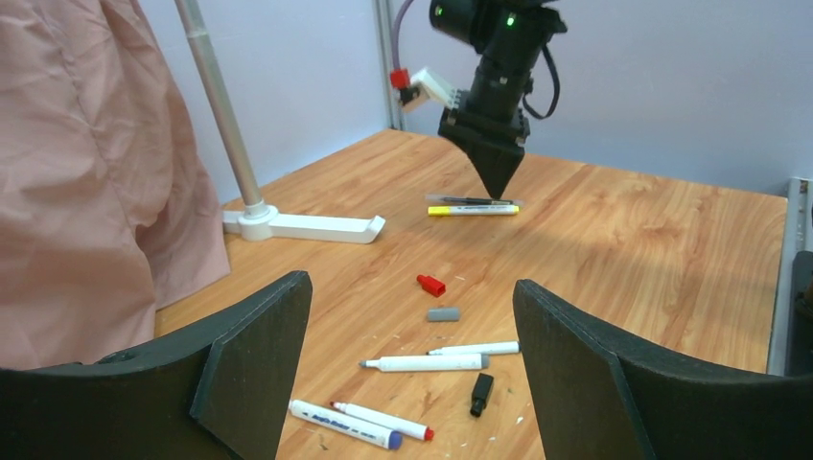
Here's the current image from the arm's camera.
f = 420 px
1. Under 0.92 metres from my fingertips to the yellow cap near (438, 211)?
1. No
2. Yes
2. Yes
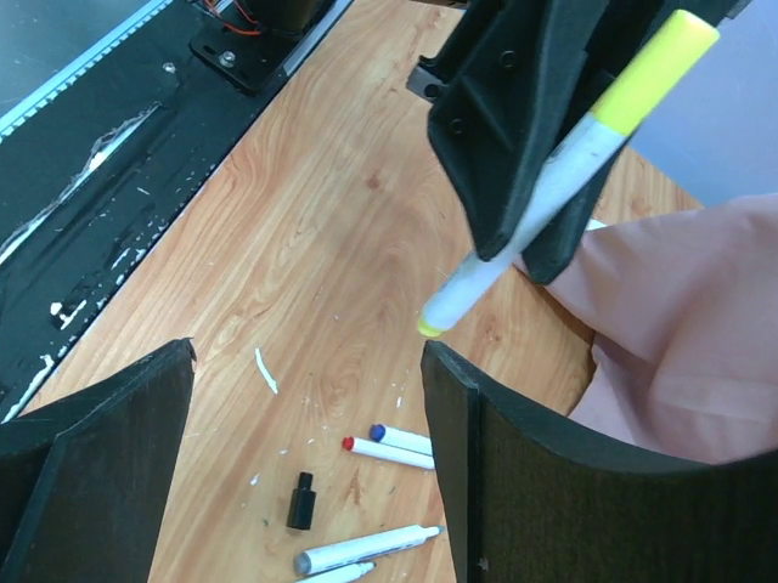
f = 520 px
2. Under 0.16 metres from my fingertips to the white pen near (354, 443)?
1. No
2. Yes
1. No
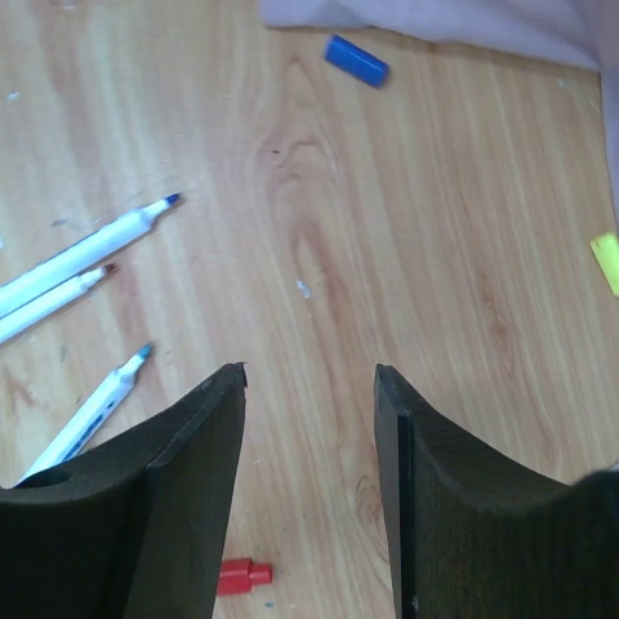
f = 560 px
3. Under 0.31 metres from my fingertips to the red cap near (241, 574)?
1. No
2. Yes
2. Yes
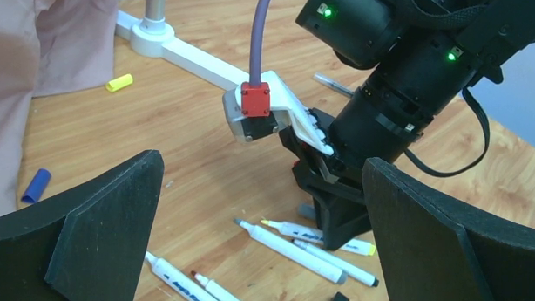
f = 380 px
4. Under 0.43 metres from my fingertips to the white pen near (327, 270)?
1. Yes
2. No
1. Yes
